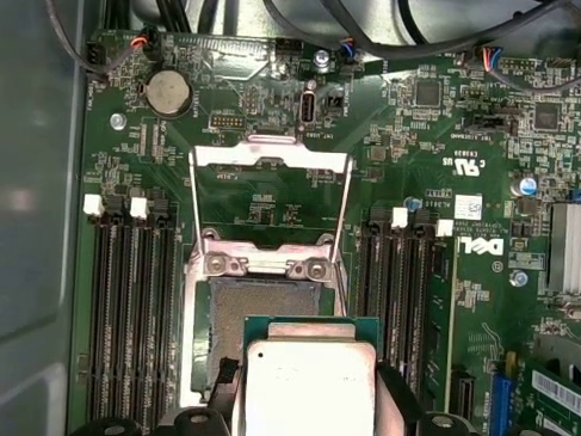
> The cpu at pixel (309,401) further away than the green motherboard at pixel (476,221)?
No
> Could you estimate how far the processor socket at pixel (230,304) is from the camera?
Looks like 22.2 centimeters.
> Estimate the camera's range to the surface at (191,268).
I'd estimate 22.1 centimeters.
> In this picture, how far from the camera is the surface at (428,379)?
Approximately 21.6 centimeters.
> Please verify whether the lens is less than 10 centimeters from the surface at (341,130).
No
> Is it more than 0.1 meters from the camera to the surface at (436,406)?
Yes
